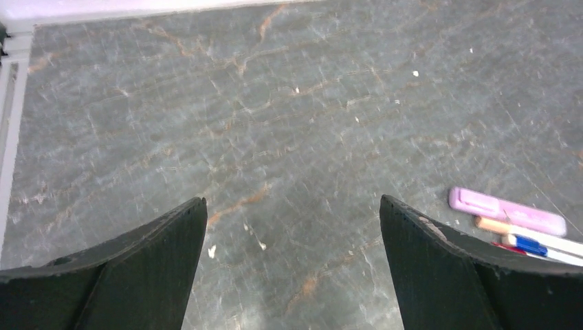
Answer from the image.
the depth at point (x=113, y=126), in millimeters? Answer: 321 millimeters
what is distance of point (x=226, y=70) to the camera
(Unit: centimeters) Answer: 36.1 centimeters
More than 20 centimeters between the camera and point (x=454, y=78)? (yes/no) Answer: yes
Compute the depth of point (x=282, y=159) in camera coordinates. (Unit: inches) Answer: 12.6 inches
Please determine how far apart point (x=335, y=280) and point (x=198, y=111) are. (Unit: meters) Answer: 0.232 meters
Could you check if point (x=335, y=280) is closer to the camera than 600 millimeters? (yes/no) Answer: yes
